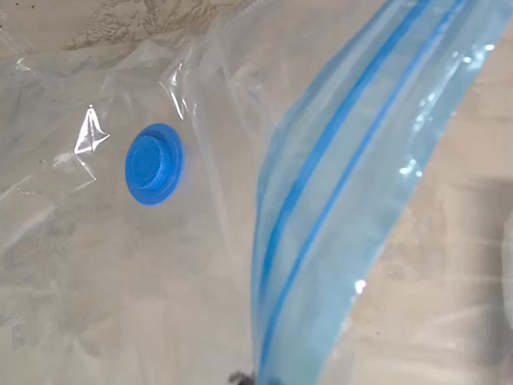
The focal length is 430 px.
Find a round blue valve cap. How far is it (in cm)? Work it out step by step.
Location: (156, 150)
Edges: (154, 124), (154, 205)
Size in pixels = 205 - 124 = 81 px
Real size ≈ 6.5 cm
Distance from the camera = focal length · real size / size in pixels = 430 · 6.5 / 81 = 34.5 cm
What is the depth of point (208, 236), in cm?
34.2
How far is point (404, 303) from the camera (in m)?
0.309
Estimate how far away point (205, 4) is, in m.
0.420
